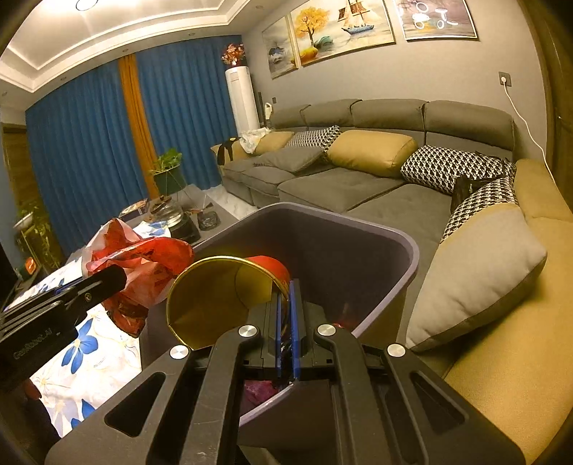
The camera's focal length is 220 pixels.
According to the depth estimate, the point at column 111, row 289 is 0.4 feet from the camera.
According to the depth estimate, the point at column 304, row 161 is 5.2 feet from the camera.
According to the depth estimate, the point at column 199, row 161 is 9.8 feet from the camera.
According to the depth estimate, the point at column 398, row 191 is 3.5 feet from the camera.
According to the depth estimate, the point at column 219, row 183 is 10.6 feet from the camera.
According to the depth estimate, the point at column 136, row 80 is 6.6 feet from the camera.
